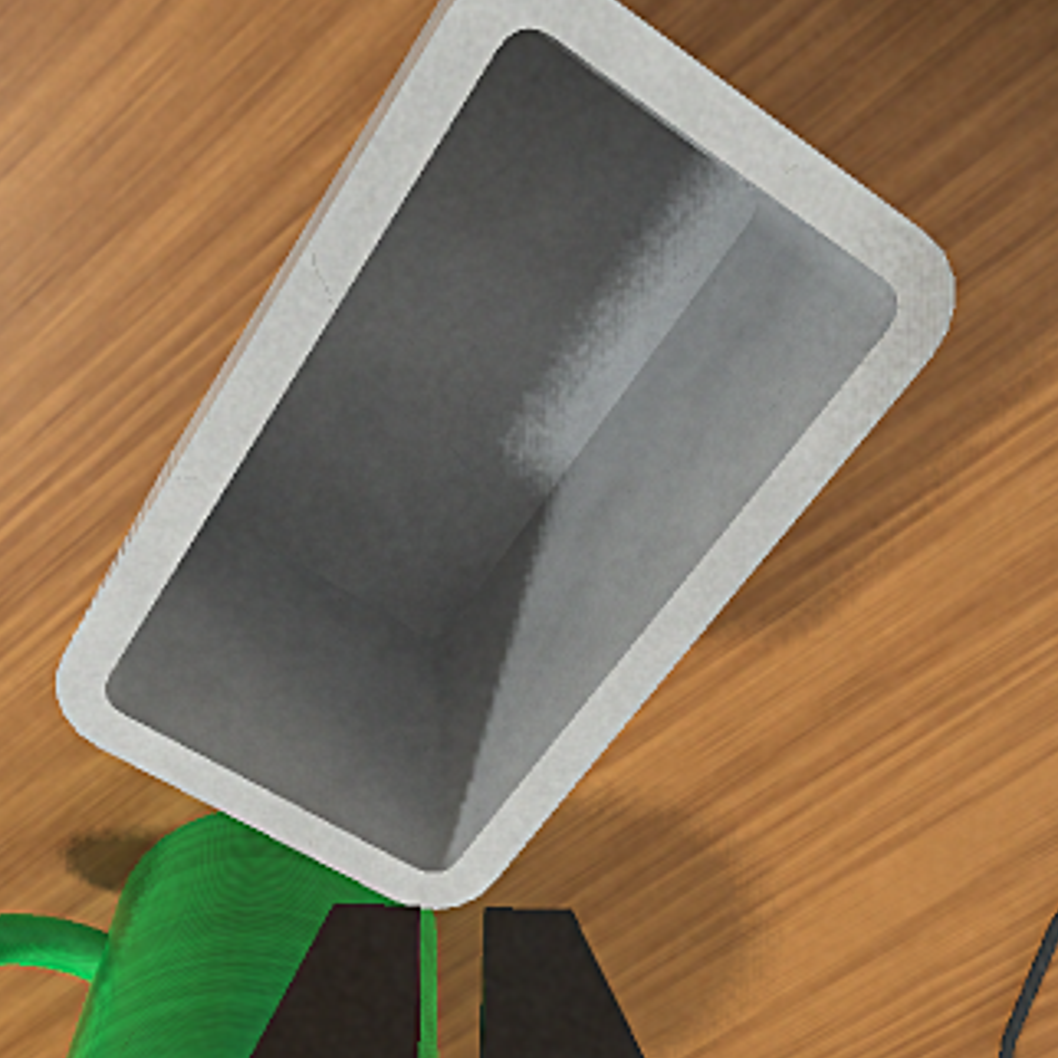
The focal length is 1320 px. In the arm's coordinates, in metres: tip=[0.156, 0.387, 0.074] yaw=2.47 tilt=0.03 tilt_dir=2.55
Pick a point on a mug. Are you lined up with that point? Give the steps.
Mug: at (133, 1056)
Spot straight below the gripper: (440, 438)
Gap right in the picture ~ -0.049 m
Gap up in the picture ~ -0.083 m
Picture right, in the arm's axes = (cos(yaw), sin(yaw)) = (cos(2.47), sin(2.47)) = (-0.783, 0.622)
Picture up, in the arm's axes = (-sin(yaw), cos(yaw)) = (-0.622, -0.783)
Move = gap right * picture right + gap up * picture up = -0.049 * (-0.783, 0.622) + (-0.083) * (-0.622, -0.783) = (0.090, 0.035) m
Target = tip + move = (0.156, 0.387) + (0.090, 0.035) = (0.246, 0.422) m
Length of the move = sqrt(0.090**2 + 0.035**2) = 0.097 m
Lined up (within 0.02 m)? 0.097 >= 0.02, so no
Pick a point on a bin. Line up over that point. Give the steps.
Bin: at (497, 441)
Spot straight below the gripper: (440, 438)
Gap right in the picture ~ 0.011 m
Gap up in the picture ~ -0.001 m
Picture right, in the arm's axes = (cos(yaw), sin(yaw)) = (cos(2.47), sin(2.47)) = (-0.783, 0.622)
Picture up, in the arm's axes = (-sin(yaw), cos(yaw)) = (-0.622, -0.783)
Move = gap right * picture right + gap up * picture up = 0.011 * (-0.783, 0.622) + (-0.001) * (-0.622, -0.783) = (-0.008, 0.008) m
Target = tip + move = (0.156, 0.387) + (-0.008, 0.008) = (0.148, 0.395) m
Length of the move = sqrt((-0.008)**2 + 0.008**2) = 0.011 m
Lined up before moving (within 0.02 m)? 0.011 < 0.02, so yes
